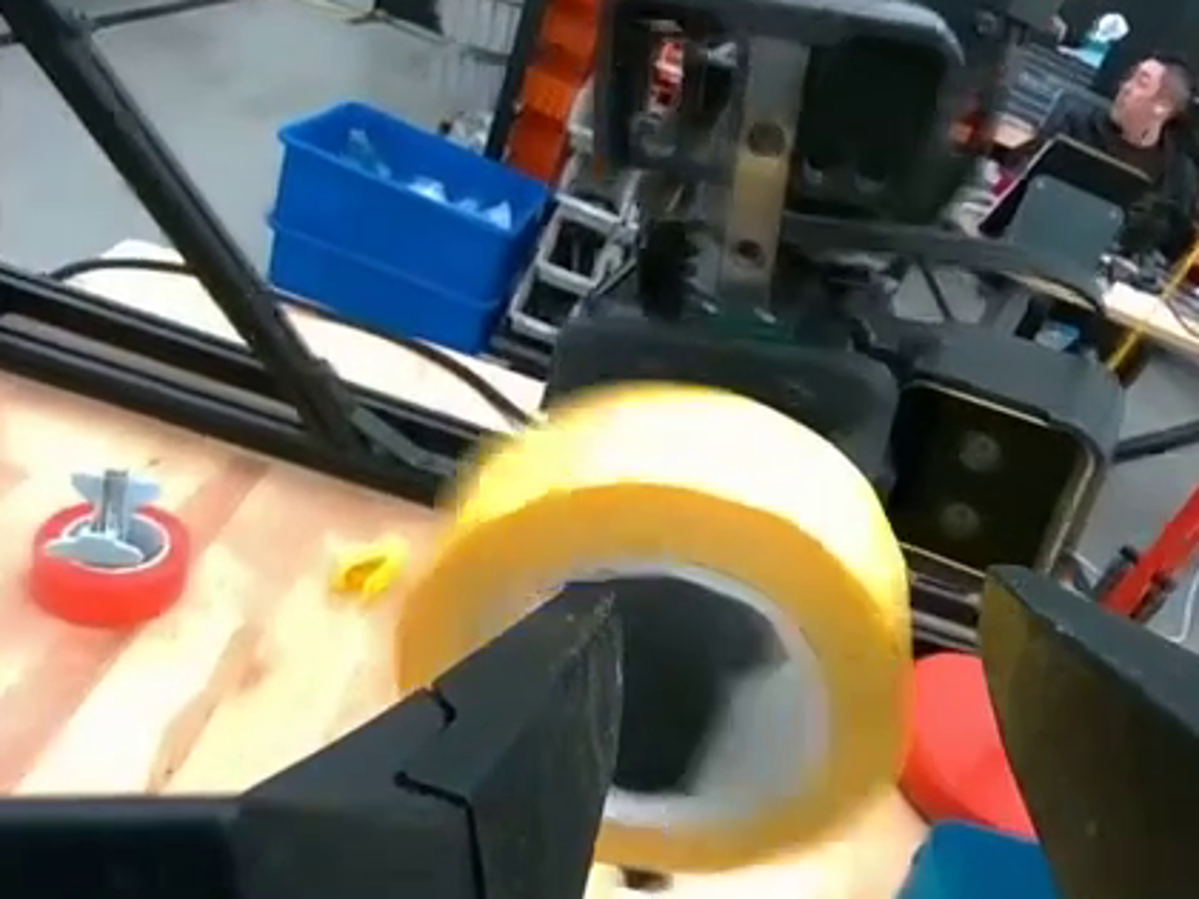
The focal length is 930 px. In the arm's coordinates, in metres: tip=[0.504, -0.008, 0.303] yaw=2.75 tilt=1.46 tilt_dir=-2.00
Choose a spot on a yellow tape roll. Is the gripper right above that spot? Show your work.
Yellow tape roll: pixel (666, 480)
Spot straight below the gripper: (788, 633)
Error right in the picture ≈ -0.021 m
Error up in the picture ≈ -0.005 m, ignoring height (the point only appears above the landing spot because of the viewpoint)
Picture right, in the arm's axes = (cos(yaw), sin(yaw)) = (cos(2.75), sin(2.75)) = (-0.924, 0.382)
Picture up, in the arm's axes = (-sin(yaw), cos(yaw)) = (-0.382, -0.924)
Move = error right × picture right + error up × picture up = -0.021 × (-0.924, 0.382) + (-0.005) × (-0.382, -0.924) = (0.021, -0.003) m
Target = tip + move = (0.504, -0.008) + (0.021, -0.003) = (0.525, -0.011) m
Length of the move = √(0.021² + (-0.003)²) = 0.021 m
Lined up (within 0.02 m)? 0.021 ≥ 0.02, so no
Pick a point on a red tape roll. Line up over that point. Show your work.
Red tape roll: pixel (95, 597)
Spot straight below the gripper: (788, 633)
Error right in the picture ≈ -0.200 m
Error up in the picture ≈ 0.238 m
Picture right, in the arm's axes = (cos(yaw), sin(yaw)) = (cos(2.75), sin(2.75)) = (-0.924, 0.382)
Picture up, in the arm's axes = (-sin(yaw), cos(yaw)) = (-0.382, -0.924)
Move = error right × picture right + error up × picture up = -0.200 × (-0.924, 0.382) + 0.238 × (-0.382, -0.924) = (0.094, -0.296) m
Target = tip + move = (0.504, -0.008) + (0.094, -0.296) = (0.598, -0.304) m
Length of the move = √(0.094² + (-0.296)²) = 0.311 m
Lined up to begin with (within 0.02 m)? 0.311 ≥ 0.02, so no
